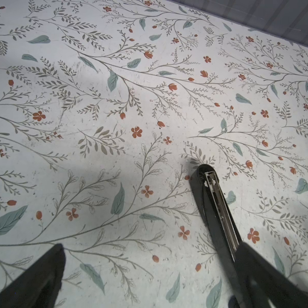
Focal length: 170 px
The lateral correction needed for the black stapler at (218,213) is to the right.
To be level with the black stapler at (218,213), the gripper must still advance 3 in.
